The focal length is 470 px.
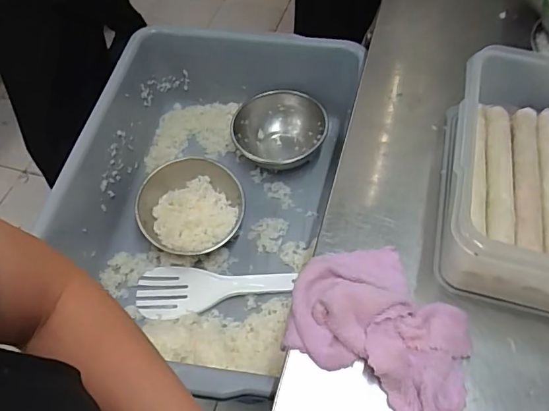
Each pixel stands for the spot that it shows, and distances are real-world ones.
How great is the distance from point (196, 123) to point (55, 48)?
0.918 ft

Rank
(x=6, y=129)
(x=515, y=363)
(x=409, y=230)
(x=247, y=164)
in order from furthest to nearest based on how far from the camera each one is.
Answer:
(x=6, y=129), (x=247, y=164), (x=409, y=230), (x=515, y=363)

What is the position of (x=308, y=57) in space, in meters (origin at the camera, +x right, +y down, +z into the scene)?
(0.061, -0.265, 0.834)

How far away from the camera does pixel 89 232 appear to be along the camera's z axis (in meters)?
0.69

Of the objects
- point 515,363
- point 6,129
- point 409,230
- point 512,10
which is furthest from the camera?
point 6,129

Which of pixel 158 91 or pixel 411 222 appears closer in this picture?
pixel 411 222

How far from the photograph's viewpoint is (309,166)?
0.87 m

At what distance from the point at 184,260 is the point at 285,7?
72.32 inches

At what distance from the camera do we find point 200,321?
70.0 cm

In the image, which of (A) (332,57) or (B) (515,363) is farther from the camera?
(A) (332,57)

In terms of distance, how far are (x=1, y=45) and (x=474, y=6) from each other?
32.42 inches

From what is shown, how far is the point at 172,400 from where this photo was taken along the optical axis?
34.1 cm

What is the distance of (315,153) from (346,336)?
50.4 centimetres

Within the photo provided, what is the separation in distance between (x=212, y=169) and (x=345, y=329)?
0.45m

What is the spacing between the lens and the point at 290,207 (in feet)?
2.71

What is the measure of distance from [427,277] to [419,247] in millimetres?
34

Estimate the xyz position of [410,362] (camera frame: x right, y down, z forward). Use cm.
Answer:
(11.6, 13.5, 39.8)

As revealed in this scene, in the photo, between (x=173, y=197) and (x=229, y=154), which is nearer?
(x=173, y=197)

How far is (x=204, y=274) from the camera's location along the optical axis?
74.9 centimetres

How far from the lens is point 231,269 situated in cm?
76.0

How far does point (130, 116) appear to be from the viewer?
792mm

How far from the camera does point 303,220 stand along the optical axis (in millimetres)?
803

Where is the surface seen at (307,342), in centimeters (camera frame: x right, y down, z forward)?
(2.9, 12.4, 42.0)
